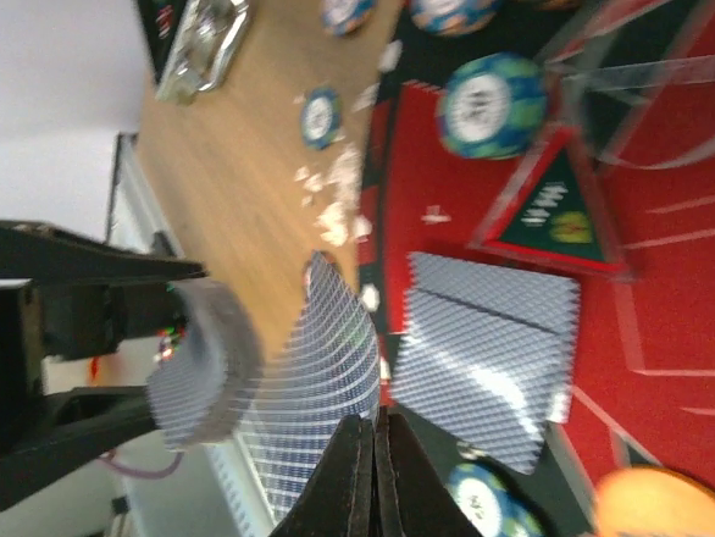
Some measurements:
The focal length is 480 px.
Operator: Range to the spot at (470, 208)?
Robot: 22.1cm
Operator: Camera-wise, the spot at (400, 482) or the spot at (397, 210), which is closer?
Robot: the spot at (400, 482)
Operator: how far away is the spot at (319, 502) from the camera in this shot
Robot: 6.0cm
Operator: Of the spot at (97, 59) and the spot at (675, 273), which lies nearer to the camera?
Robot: the spot at (675, 273)
